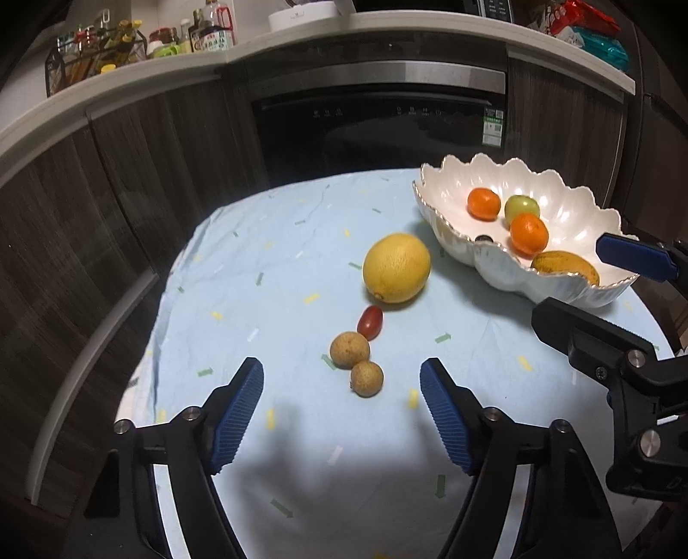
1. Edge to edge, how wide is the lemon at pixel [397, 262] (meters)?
~0.051 meters
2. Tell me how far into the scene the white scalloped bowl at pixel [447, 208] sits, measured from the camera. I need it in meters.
~0.291 meters
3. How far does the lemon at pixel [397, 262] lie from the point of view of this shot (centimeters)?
~19.5 centimeters
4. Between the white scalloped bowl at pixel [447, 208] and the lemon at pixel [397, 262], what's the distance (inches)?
~6.0 inches
